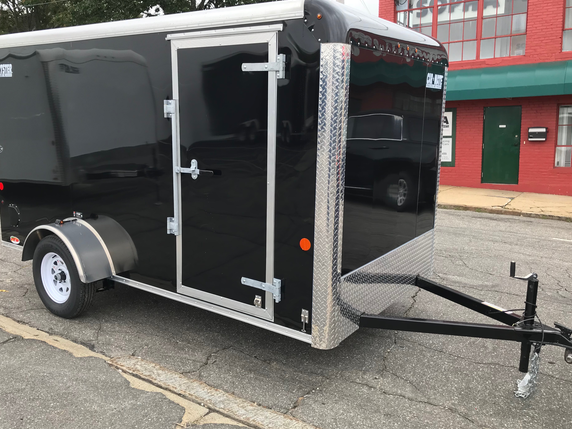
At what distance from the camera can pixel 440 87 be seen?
4705mm

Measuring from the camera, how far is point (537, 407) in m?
3.56

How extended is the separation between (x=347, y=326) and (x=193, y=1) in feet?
57.5

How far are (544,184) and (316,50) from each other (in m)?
12.6

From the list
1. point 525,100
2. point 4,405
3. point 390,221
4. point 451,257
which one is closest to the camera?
point 4,405

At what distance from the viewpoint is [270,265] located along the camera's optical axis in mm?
3673

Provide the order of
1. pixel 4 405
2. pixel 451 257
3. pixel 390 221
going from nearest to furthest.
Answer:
pixel 4 405 → pixel 390 221 → pixel 451 257

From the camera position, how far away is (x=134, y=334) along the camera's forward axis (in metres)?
4.56

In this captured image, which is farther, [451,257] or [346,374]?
[451,257]

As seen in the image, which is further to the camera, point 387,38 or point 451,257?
point 451,257

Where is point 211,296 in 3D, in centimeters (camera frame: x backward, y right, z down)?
(-407, -58, 63)

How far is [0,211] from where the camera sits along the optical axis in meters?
5.62

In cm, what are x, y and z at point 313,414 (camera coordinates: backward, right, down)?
(-343, 17, 129)

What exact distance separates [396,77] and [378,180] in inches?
30.4

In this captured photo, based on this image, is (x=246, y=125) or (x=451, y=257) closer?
(x=246, y=125)

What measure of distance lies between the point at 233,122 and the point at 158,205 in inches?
41.8

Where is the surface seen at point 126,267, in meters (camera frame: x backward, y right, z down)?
(-4.60, -1.40, 0.46)

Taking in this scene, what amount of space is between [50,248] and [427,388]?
343 centimetres

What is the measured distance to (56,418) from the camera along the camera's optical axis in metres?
3.30

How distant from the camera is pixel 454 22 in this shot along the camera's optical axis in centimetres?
1489

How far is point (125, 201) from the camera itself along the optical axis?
4.52 m

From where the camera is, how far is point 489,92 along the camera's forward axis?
1386 centimetres

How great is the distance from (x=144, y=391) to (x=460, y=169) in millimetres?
13107
